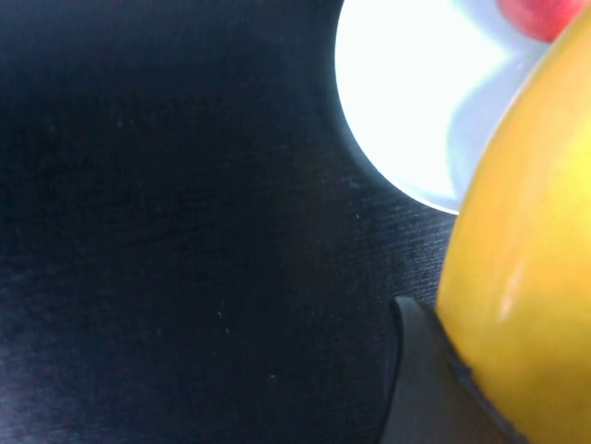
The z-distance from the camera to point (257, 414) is 14.4 inches.
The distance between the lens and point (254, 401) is 14.4 inches.
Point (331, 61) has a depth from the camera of 13.6 inches.
